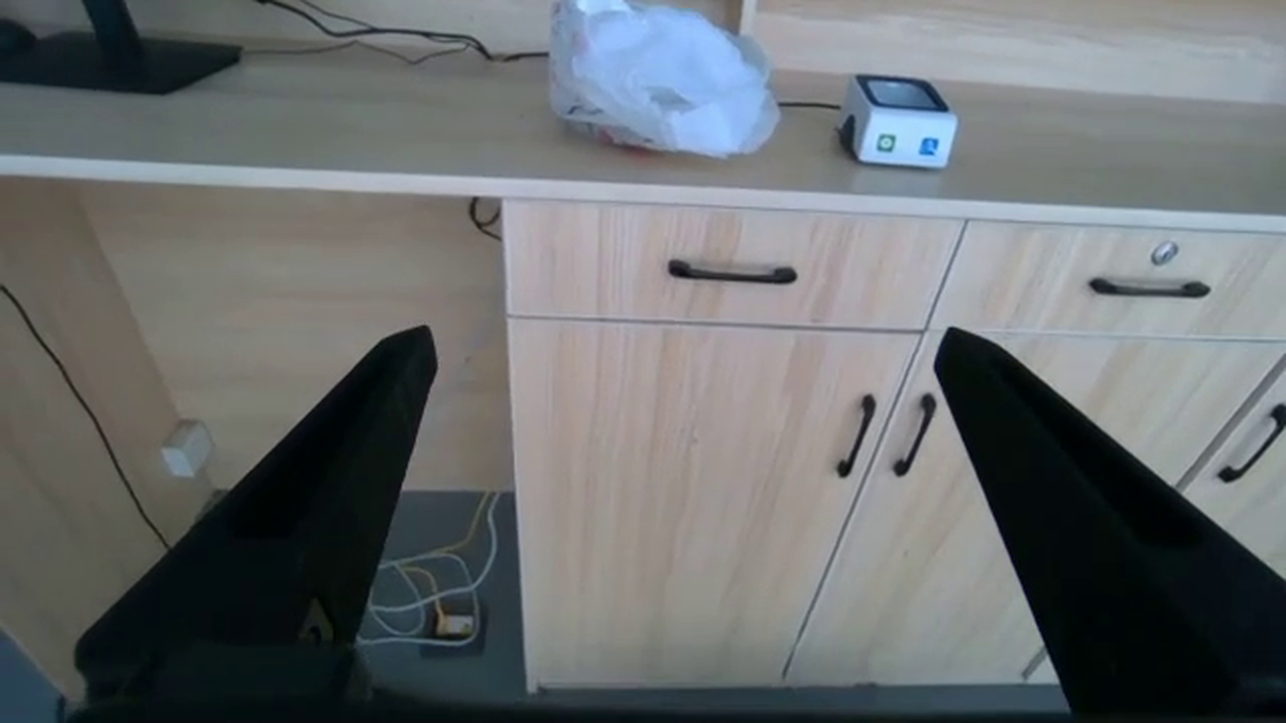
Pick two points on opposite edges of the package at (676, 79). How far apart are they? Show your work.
Physical size ≈ 20.4 cm
Edge pixels: (550, 62), (771, 93)
Size in pixels = sqrt((771 - 550)^2 + (93 - 62)^2) = 223 px
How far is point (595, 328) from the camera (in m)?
0.704
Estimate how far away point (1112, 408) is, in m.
0.844
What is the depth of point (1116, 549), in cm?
8.3
